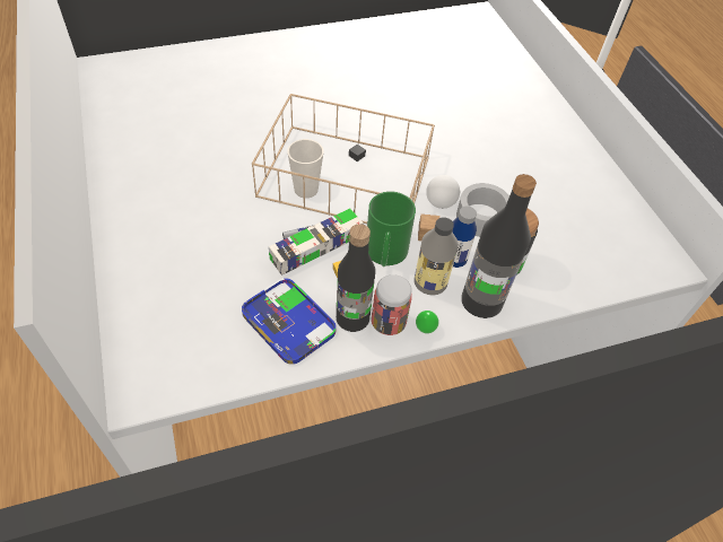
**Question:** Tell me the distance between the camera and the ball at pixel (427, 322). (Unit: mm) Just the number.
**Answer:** 1078

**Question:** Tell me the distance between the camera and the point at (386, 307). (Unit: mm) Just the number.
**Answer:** 1034

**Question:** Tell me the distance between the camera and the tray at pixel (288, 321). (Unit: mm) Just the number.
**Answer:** 1103

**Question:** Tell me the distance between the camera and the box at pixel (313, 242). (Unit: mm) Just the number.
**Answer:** 1167

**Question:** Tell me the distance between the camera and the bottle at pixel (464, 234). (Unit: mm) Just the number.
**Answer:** 1126

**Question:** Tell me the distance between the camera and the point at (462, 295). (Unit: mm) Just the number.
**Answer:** 1145

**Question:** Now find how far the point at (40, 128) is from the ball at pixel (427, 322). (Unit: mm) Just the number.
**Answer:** 684

